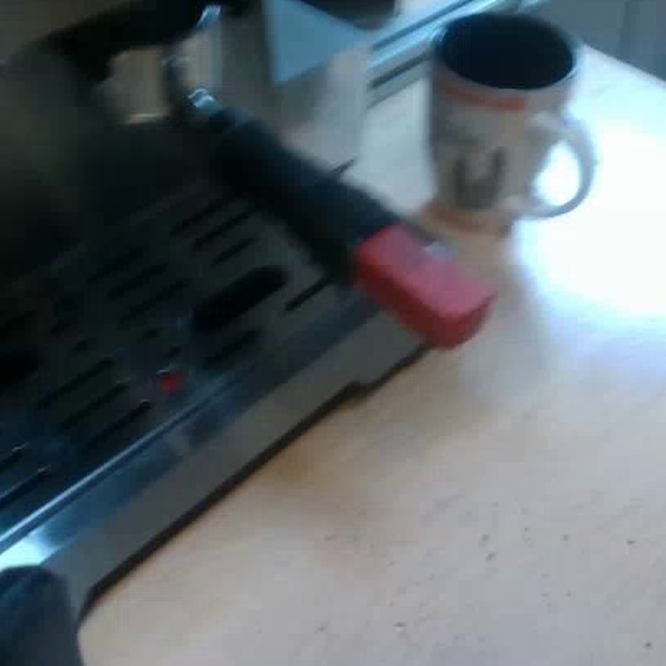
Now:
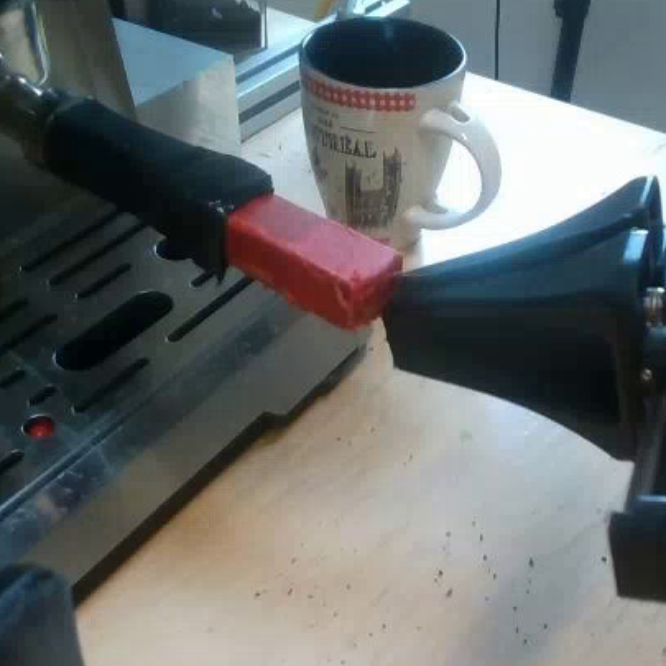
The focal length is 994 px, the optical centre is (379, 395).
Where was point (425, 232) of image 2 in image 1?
[520, 219]
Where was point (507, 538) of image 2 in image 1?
[549, 515]
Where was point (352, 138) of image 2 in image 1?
[467, 130]
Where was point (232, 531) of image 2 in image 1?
[316, 480]
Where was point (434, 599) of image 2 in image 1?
[477, 559]
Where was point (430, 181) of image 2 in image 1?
[531, 175]
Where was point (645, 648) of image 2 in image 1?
[652, 626]
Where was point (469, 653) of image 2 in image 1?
[500, 610]
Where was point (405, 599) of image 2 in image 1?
[453, 557]
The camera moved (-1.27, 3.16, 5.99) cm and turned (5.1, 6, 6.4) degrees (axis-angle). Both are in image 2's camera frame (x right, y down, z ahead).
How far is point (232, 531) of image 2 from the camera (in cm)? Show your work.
In image 1: (316, 480)
Lens distortion: small
With the camera's turn undone = (316, 480) rotated by (-5.1, -6, -6.4) degrees = (224, 584)
Parallax in y = 584 - 531 = 53 px
Pixels from centre = 584 - 395 = 189 px
Depth = (focal length × move down - pixels from centre × move ahead) / parallax = (994 × 3.16 - 189 × 5.99) / 53 = (3141.04 - 1132.11) / 53 = 2008.93 / 53 = 37.9 cm
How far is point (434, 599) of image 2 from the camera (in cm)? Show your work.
In image 1: (477, 559)
Lens distortion: small
With the camera's turn undone = (477, 559) rotated by (-5.1, -6, -6.4) degrees = (396, 644)
Parallax in y = 644 - 599 = 45 px
Pixels from centre = 644 - 395 = 249 px
Depth = (focal length × move down - pixels from centre × move ahead) / parallax = (994 × 3.16 - 249 × 5.99) / 45 = (3141.04 - 1491.51) / 45 = 1649.53 / 45 = 36.7 cm
